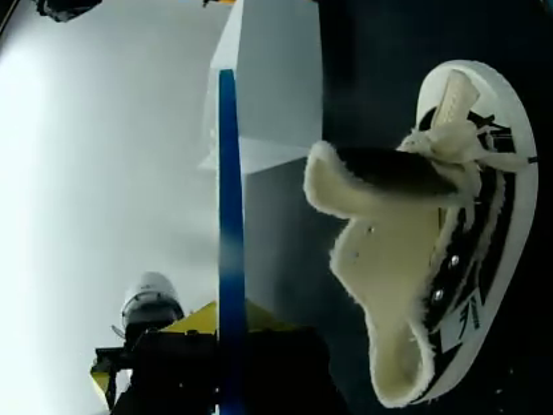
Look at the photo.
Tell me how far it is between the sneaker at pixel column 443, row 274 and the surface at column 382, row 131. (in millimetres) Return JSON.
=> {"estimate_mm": 208}
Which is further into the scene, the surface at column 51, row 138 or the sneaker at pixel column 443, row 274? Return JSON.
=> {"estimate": "surface at column 51, row 138"}
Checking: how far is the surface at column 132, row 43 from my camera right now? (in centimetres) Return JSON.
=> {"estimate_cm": 139.9}
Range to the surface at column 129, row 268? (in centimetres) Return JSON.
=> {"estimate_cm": 137.7}
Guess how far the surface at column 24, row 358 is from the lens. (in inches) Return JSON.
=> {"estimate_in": 41.1}
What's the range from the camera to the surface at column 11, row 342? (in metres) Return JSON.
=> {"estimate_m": 1.018}
